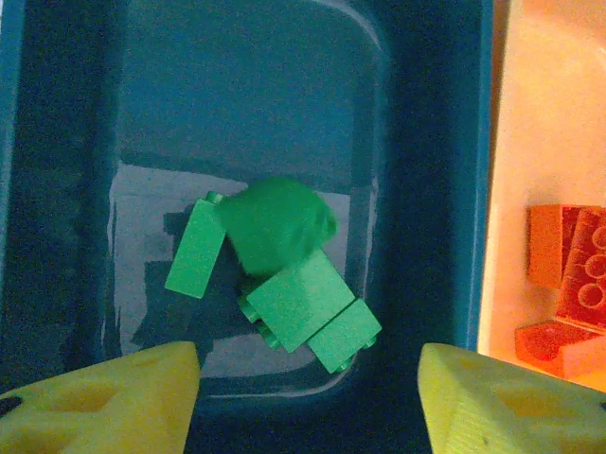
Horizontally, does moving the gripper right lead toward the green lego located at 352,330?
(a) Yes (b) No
(a) Yes
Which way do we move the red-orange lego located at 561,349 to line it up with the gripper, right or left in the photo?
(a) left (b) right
(a) left
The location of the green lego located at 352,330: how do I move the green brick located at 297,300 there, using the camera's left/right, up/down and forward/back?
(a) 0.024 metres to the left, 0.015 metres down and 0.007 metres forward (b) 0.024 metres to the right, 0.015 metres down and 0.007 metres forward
(b) 0.024 metres to the right, 0.015 metres down and 0.007 metres forward
